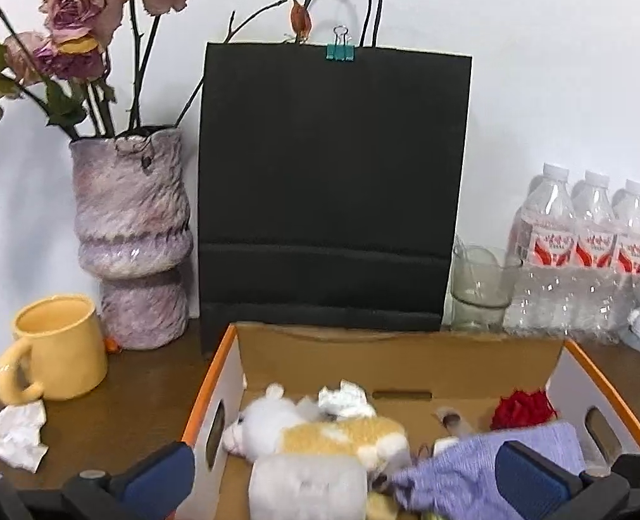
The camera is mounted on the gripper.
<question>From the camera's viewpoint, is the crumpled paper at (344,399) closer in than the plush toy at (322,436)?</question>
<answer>No.</answer>
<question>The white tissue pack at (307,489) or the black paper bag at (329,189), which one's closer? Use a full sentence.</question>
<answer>Between the black paper bag at (329,189) and the white tissue pack at (307,489), the one more in the foreground is the white tissue pack.</answer>
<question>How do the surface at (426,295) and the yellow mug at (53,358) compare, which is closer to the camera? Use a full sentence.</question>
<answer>Comparing the surface at (426,295) and the yellow mug at (53,358), the smaller distance from the camera belongs to the yellow mug at (53,358).</answer>
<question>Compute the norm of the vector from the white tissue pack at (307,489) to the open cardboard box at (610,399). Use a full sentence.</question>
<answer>Between the white tissue pack at (307,489) and the open cardboard box at (610,399), the distance is 27.5cm.</answer>
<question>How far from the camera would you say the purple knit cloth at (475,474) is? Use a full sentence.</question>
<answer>From the lens, the purple knit cloth at (475,474) is about 27.4cm away.</answer>
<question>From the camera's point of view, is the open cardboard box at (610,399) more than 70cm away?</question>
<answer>No.</answer>
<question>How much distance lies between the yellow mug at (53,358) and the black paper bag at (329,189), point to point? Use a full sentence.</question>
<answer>As the crow flies, the yellow mug at (53,358) to the black paper bag at (329,189) is 31.5cm.</answer>
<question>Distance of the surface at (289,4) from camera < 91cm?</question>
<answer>Yes.</answer>
